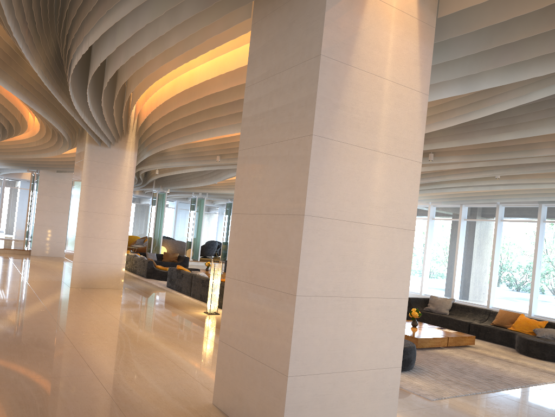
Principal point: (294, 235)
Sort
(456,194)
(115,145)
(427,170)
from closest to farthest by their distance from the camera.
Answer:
(427,170), (115,145), (456,194)

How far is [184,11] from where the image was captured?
4648 millimetres

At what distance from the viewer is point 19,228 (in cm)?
2604

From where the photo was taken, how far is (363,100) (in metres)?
3.99

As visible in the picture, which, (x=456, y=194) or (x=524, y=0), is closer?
(x=524, y=0)

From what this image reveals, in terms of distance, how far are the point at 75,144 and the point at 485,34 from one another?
11434 millimetres

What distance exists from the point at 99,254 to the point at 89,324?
15.2ft

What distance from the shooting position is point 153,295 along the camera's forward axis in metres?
11.8

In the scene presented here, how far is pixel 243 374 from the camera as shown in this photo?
428cm

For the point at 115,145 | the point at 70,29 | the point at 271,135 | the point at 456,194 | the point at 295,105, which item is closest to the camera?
the point at 295,105

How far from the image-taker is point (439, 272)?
56.4 ft

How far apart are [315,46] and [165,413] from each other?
11.2 feet

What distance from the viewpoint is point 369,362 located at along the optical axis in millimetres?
4168

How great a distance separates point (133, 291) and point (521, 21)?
1039 cm

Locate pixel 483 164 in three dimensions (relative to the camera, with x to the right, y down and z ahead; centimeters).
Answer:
(371, -141, 941)

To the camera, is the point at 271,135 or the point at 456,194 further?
the point at 456,194

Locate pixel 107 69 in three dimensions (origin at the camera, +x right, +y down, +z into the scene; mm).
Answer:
(-2789, -2478, 7165)

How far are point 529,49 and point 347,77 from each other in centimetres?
193

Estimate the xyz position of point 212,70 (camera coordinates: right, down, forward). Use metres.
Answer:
(-1.19, -2.42, 7.04)

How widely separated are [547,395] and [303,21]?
5.54 metres

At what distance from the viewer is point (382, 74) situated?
409 centimetres

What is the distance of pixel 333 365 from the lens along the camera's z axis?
3946mm

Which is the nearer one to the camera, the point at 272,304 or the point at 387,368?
the point at 272,304
